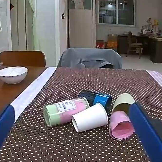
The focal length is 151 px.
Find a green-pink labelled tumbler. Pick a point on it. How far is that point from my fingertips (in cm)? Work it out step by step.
Where the fingertips would meet: at (70, 102), depth ≈ 13.1 cm
Green-pink labelled tumbler: at (65, 110), depth ≈ 41.6 cm
Forward = object depth - fingertip depth = 41.6 - 13.1 = 28.5 cm
Right of the fingertips ≈ -1.6 cm
Down from the fingertips ≈ 10.0 cm
Straight-line distance = √(forward² + right² + down²) = √(28.5² + (-1.6)² + 10.0²) = 30.2 cm
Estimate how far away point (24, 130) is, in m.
0.395
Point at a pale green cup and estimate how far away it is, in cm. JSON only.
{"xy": [122, 101], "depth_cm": 42.9}
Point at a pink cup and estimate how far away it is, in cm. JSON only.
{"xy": [120, 124], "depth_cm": 36.3}
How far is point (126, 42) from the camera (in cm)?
460.9
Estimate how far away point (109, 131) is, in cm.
36.9
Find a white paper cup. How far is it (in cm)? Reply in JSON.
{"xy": [89, 117], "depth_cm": 38.9}
